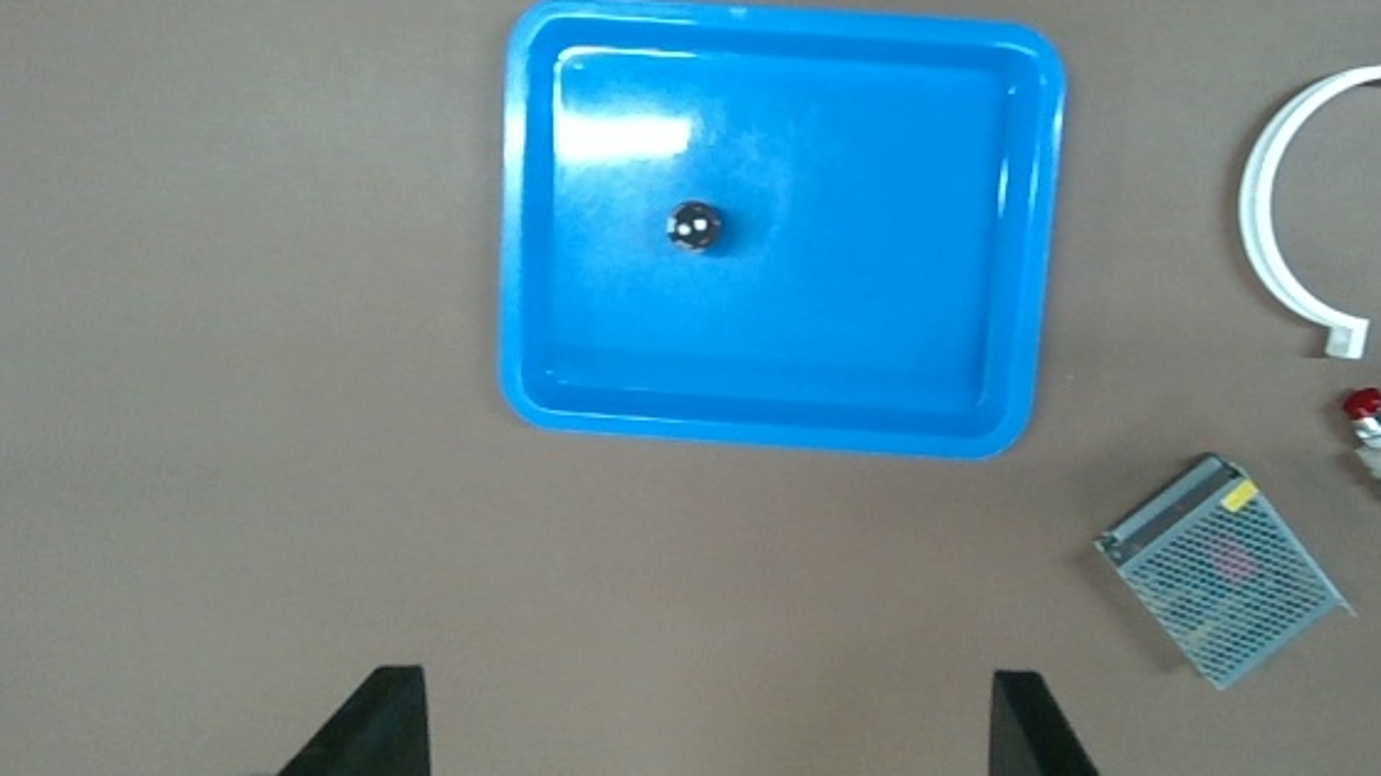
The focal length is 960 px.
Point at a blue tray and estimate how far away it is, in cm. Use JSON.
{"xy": [910, 305], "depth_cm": 61.8}
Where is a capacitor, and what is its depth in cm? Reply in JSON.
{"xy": [692, 226], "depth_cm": 56.4}
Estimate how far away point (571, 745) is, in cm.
67.2
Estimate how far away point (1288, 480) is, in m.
0.64
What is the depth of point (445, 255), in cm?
61.7
